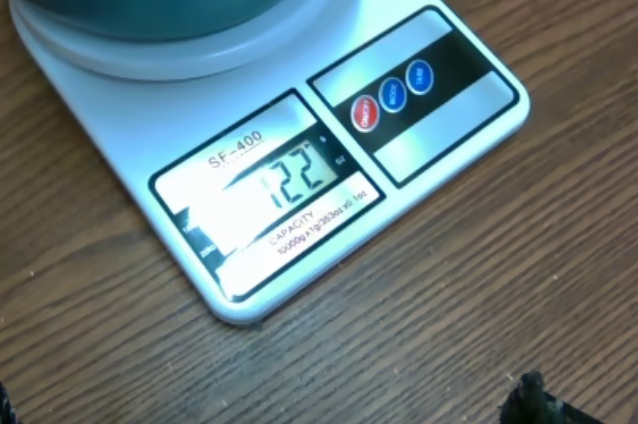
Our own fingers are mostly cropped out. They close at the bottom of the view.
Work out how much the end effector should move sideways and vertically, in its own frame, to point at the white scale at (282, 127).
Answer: 0.7 cm right; 2.2 cm up
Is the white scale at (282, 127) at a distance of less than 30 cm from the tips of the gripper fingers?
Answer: Yes
